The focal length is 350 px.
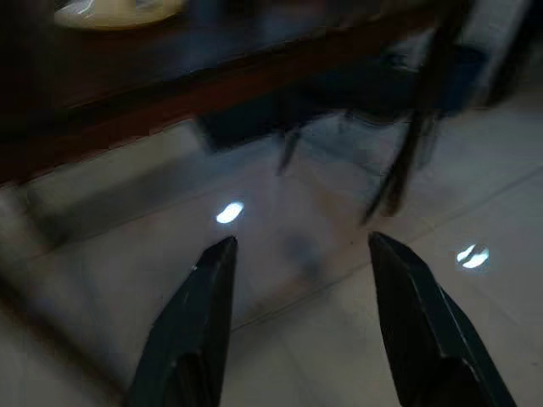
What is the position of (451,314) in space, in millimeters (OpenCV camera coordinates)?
(37, 23, 71)

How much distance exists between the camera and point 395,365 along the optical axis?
0.273 feet

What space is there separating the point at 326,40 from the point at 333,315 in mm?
670

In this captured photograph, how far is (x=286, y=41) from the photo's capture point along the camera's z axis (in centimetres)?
47.1

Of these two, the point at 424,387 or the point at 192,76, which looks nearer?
the point at 424,387

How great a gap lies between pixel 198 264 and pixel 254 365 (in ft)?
2.727

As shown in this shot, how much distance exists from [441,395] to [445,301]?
19mm

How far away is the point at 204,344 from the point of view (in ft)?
0.222

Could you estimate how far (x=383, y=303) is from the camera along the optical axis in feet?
0.296

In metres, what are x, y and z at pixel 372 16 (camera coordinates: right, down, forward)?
(0.163, -0.307, 0.563)

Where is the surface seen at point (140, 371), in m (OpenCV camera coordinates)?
(-0.025, 0.031, 0.063)

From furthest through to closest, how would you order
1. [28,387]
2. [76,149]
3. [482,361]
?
[28,387]
[76,149]
[482,361]

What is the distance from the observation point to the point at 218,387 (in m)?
0.079

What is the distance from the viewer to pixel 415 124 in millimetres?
927

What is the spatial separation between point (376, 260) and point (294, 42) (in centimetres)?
44.2

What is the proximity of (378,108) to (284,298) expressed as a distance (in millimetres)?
584

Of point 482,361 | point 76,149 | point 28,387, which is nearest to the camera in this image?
point 482,361

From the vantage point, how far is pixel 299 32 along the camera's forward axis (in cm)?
49.1

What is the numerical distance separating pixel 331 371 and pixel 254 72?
0.697 metres

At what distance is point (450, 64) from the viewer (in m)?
0.830

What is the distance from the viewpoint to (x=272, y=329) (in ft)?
2.907

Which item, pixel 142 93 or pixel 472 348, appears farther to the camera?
pixel 142 93

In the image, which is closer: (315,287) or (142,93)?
(142,93)
